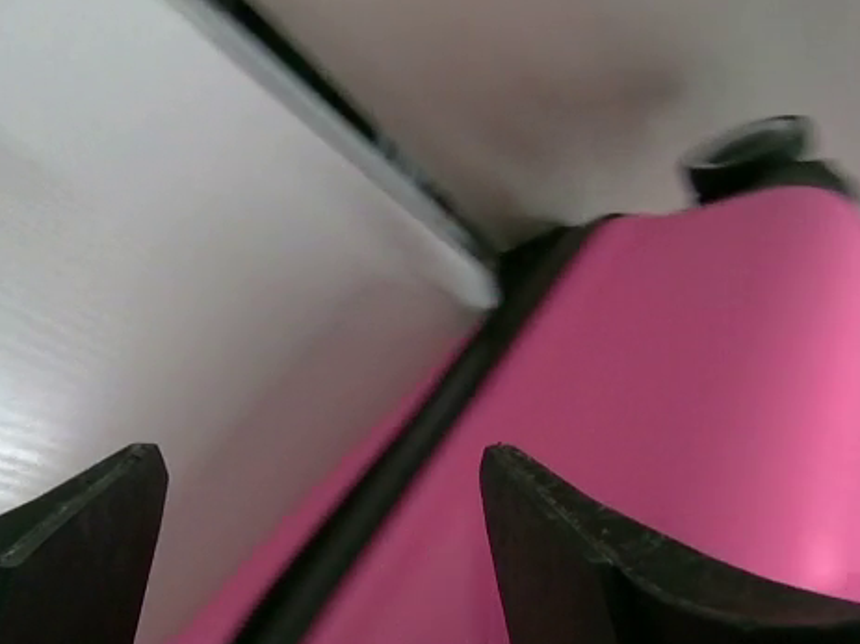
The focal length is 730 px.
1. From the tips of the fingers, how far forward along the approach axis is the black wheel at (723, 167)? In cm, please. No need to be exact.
18 cm
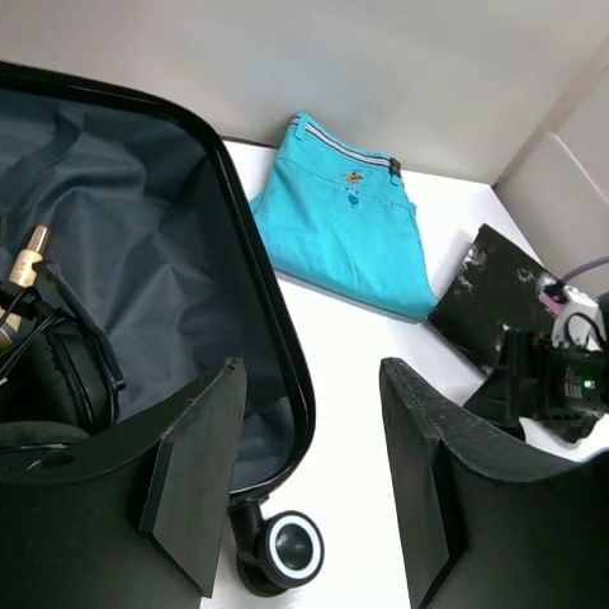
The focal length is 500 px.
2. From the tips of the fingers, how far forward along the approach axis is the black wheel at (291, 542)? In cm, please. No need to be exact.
2 cm
